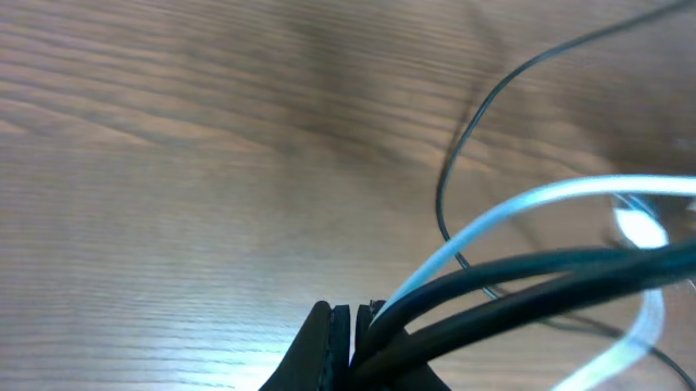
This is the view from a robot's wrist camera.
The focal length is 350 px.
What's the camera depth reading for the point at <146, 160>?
24.2 centimeters.
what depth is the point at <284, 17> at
27.5 centimeters.
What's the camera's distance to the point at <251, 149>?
25.8 centimeters.
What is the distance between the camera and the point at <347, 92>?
28.0 centimeters.
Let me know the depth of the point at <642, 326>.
31.7 centimeters.
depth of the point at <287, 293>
25.3 centimeters.
